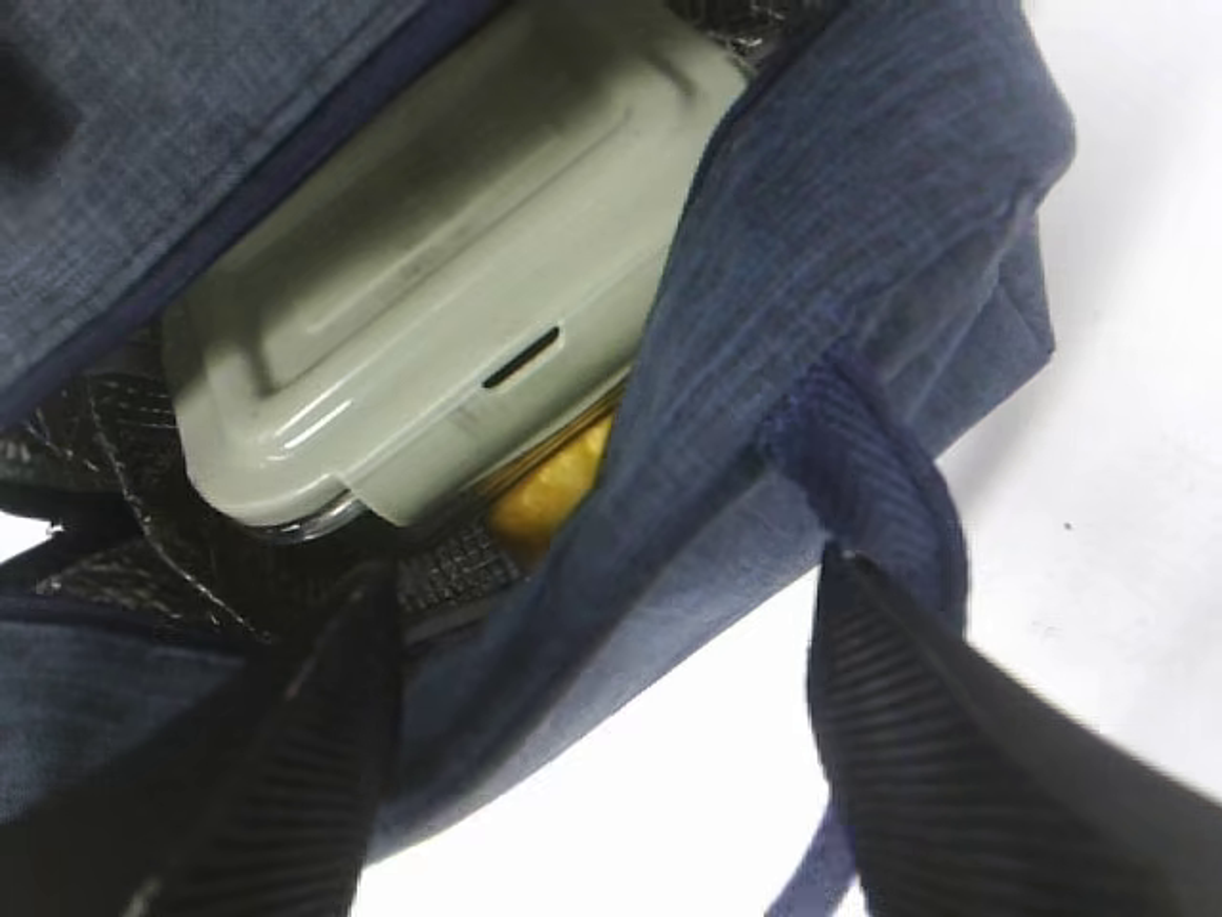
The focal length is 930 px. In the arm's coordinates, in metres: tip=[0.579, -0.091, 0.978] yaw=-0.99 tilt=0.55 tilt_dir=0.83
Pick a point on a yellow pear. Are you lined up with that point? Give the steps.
Yellow pear: at (554, 478)
Spot straight below the gripper: (682, 559)
Offset right in the image ≈ -0.023 m
Offset up in the image ≈ 0.023 m
Image right, in the arm's axes = (cos(yaw), sin(yaw)) = (cos(-0.99), sin(-0.99)) = (0.549, -0.836)
Image up, in the arm's axes = (-sin(yaw), cos(yaw)) = (0.836, 0.549)
Move = offset right * image right + offset up * image up = -0.023 * (0.549, -0.836) + 0.023 * (0.836, 0.549) = (0.007, 0.032) m
Target = tip + move = (0.579, -0.091) + (0.007, 0.032) = (0.586, -0.059) m
Distance to move = sqrt(0.007^2 + 0.032^2) = 0.033 m
Lined up (within 0.02 m)? 0.033 >= 0.02, so no
